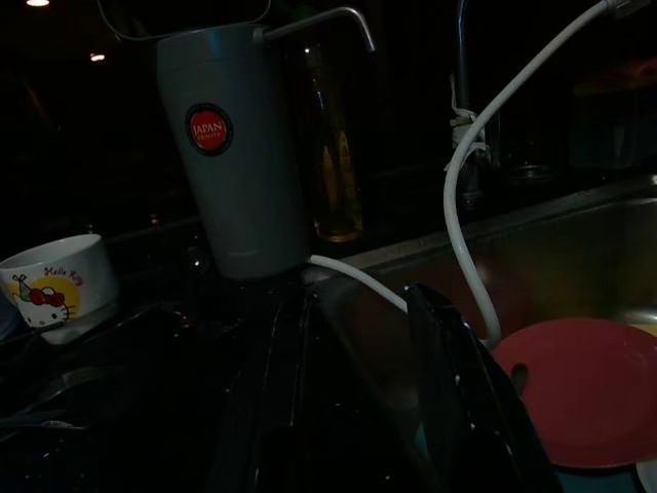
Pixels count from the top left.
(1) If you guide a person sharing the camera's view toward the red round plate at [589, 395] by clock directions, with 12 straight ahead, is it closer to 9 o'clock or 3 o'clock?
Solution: 3 o'clock
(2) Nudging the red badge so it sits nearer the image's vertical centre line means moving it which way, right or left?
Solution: right
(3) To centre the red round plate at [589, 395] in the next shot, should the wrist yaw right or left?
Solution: right
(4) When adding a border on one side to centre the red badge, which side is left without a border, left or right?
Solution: right
